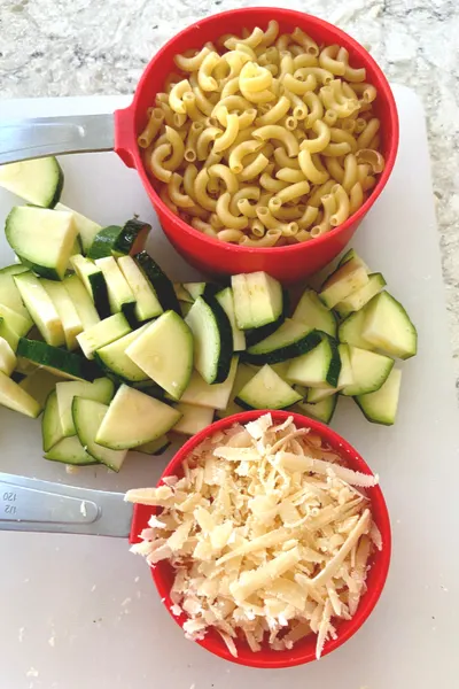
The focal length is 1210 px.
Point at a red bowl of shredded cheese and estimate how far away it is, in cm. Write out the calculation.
Position in the image: (266, 537)
Endpoints: (195, 436), (337, 645)
Span in the image = √((337 - 195)² + (645 - 436)²) = 253 px
Physical span ≈ 7.8 cm
Distance = focal length × physical span / span in the image = 1210 × 7.8 / 253 = 37.3 cm
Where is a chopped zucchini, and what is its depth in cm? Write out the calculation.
Position in the image: (210, 339)
Endpoints: (204, 297), (217, 381)
Span in the image = √((217 - 204)² + (381 - 297)²) = 85 px
Physical span ≈ 2.8 cm
Distance = focal length × physical span / span in the image = 1210 × 2.8 / 85 = 39.9 cm
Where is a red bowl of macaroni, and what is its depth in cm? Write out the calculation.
Position in the image: (262, 141)
Endpoints: (170, 240), (354, 40)
Span in the image = √((354 - 170)² + (240 - 40)²) = 272 px
Physical span ≈ 9.1 cm
Distance = focal length × physical span / span in the image = 1210 × 9.1 / 272 = 40.5 cm
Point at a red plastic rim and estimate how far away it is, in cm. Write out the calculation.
Position in the image: (253, 21)
Endpoints: (147, 67), (397, 147)
Span in the image = √((397 - 147)² + (147 - 67)²) = 262 px
Physical span ≈ 8.9 cm
Distance = focal length × physical span / span in the image = 1210 × 8.9 / 262 = 41.1 cm
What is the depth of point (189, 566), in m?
0.381
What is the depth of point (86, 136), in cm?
40.6
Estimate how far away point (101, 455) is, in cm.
40.7
